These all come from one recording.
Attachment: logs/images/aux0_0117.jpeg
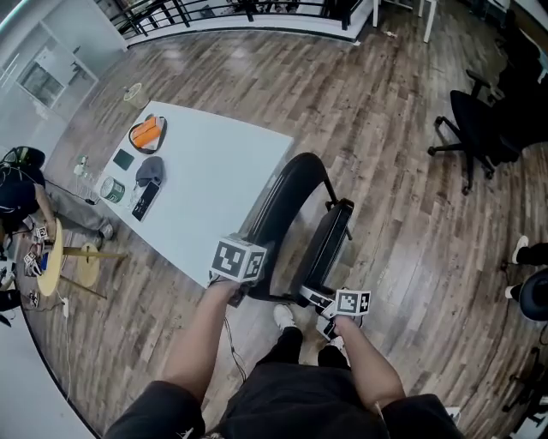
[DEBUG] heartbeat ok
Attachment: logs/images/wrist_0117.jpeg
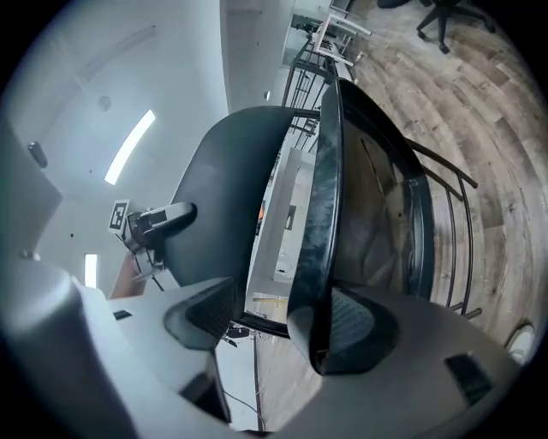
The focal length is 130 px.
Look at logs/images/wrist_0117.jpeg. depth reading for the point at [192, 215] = 18.6 cm
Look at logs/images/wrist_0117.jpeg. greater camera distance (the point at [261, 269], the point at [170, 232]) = the point at [261, 269]
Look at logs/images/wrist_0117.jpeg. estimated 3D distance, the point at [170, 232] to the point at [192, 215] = 4.9 cm
